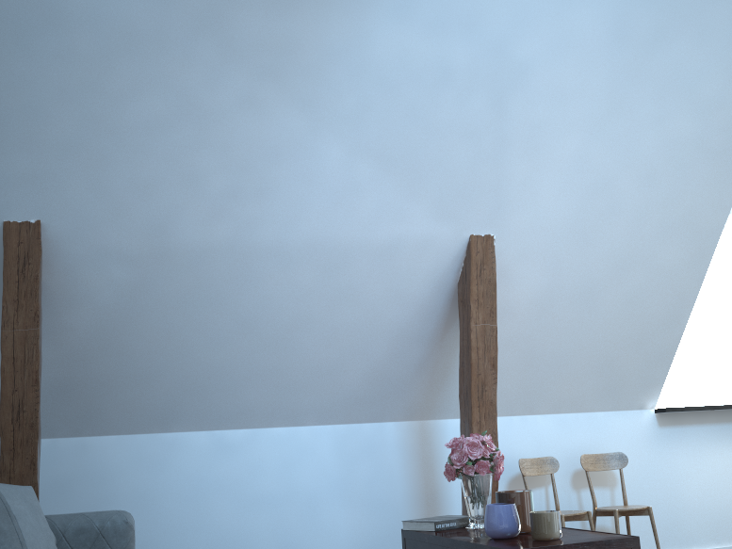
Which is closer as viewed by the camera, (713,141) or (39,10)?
(39,10)

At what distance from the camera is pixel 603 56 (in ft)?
13.3

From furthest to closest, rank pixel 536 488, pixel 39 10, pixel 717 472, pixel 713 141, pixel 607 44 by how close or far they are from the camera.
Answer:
pixel 717 472
pixel 536 488
pixel 713 141
pixel 607 44
pixel 39 10

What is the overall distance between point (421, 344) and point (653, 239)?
1.45 metres

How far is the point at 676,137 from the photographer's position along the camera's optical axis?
4.41 meters

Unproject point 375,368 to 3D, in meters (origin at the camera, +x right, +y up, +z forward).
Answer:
(0.05, -0.52, 4.62)

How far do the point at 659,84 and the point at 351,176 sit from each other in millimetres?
1655

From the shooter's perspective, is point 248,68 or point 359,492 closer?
point 248,68

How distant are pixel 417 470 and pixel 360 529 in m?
0.47

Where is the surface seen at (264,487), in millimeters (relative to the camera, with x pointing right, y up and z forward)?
(-551, -1156, 4538)

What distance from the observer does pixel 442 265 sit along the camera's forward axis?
173 inches

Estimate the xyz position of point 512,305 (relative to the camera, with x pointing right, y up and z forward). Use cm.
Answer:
(82, -17, 465)

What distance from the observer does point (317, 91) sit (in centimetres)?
378

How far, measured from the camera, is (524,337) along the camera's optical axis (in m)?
4.79

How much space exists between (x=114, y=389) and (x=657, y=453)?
3366mm

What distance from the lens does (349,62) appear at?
3.75 meters

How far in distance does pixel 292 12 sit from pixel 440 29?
680 mm

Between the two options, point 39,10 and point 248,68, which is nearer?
point 39,10

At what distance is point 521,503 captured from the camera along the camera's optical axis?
2715mm

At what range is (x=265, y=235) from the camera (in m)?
4.05

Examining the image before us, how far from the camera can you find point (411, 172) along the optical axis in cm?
410

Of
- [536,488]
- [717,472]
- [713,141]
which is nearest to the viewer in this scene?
[713,141]

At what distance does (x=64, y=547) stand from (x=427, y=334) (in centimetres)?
214
